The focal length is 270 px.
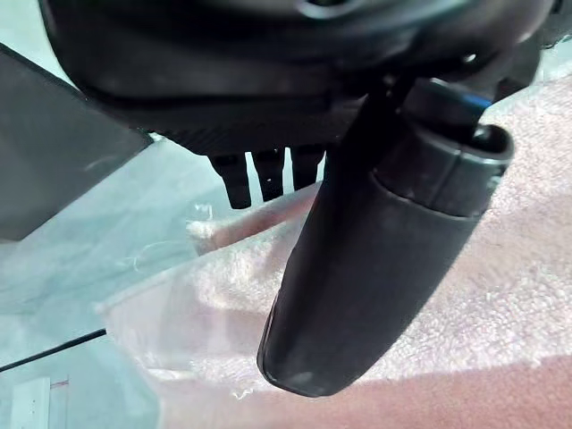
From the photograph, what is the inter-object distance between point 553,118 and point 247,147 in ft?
0.36

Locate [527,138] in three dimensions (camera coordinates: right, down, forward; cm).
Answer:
(8.4, -3.2, 9.9)

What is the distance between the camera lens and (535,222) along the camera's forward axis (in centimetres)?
9.4

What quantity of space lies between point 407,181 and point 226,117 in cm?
4.1

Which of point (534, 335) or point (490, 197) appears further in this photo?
point (534, 335)

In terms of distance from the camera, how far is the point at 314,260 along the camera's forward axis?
6.3 cm

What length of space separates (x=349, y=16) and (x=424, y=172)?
0.092 ft

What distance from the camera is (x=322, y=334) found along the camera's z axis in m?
0.07

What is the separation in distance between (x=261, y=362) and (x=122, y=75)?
81 millimetres

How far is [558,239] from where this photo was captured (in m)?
0.09

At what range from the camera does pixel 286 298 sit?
0.236 feet

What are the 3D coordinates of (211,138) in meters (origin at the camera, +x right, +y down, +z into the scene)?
(-0.022, -0.022, 0.068)

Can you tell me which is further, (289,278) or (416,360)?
(416,360)

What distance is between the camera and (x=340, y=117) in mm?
61

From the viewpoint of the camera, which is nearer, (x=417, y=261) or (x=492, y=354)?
(x=417, y=261)

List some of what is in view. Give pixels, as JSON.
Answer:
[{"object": "towel", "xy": [501, 268]}]

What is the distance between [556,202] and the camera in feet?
0.30

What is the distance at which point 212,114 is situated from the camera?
5.9 centimetres
